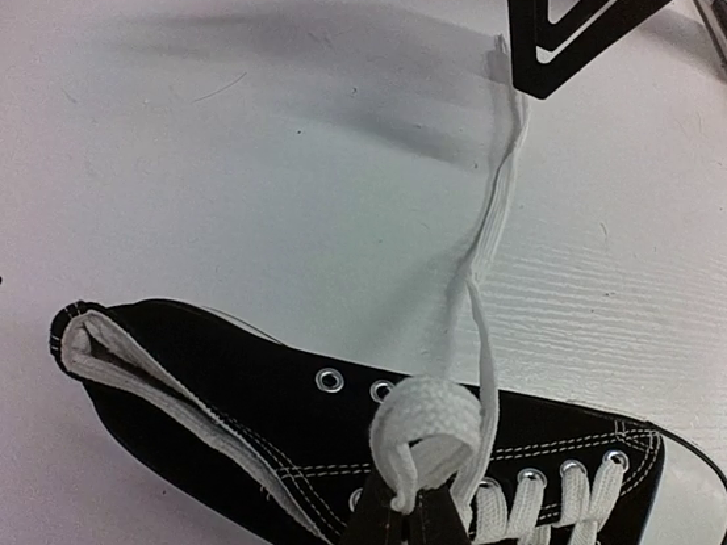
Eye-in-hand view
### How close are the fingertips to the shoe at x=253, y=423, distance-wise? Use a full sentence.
Right now, the shoe at x=253, y=423 is 52 mm from the gripper tips.

